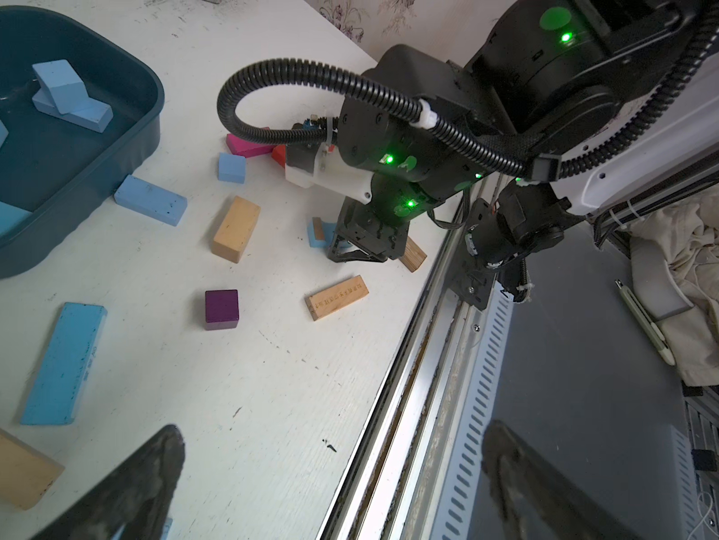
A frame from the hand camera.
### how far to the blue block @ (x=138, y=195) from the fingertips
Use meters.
roughly 0.318 m

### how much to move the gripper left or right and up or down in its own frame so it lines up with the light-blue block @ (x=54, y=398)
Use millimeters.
213 mm to the left, 99 mm down

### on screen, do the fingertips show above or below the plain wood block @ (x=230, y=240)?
below

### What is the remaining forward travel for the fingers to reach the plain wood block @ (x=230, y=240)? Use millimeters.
roughly 228 mm

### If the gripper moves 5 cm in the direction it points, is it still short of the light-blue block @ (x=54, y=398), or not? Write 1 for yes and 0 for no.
1

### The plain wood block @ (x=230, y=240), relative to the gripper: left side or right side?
left

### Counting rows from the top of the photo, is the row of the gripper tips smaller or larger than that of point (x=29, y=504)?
smaller

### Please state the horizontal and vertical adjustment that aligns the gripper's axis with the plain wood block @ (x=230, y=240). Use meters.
0.108 m to the left, 0.032 m down

